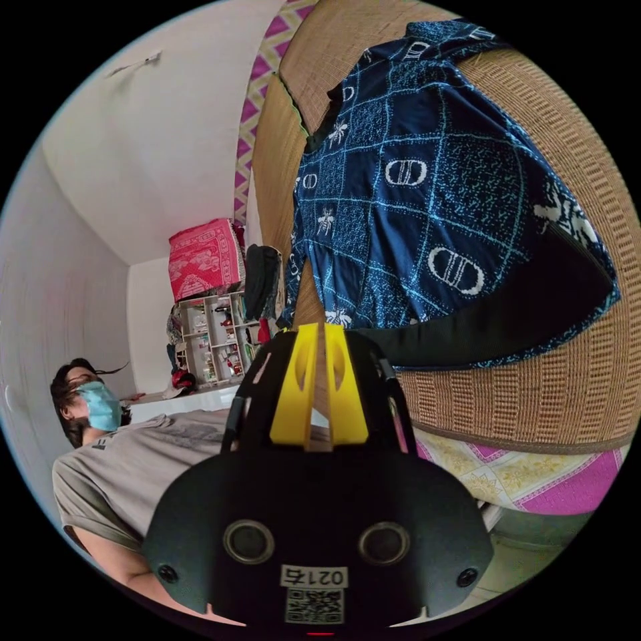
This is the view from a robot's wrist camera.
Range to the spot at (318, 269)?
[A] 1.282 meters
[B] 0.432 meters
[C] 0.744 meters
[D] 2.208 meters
B
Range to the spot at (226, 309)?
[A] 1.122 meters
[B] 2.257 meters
B
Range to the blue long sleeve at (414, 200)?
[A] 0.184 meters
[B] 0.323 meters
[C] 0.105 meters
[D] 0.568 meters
A
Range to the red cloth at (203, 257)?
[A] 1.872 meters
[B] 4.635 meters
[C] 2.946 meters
A
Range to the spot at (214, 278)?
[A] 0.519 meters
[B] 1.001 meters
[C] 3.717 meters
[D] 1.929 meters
D
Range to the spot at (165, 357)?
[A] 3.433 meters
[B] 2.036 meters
B
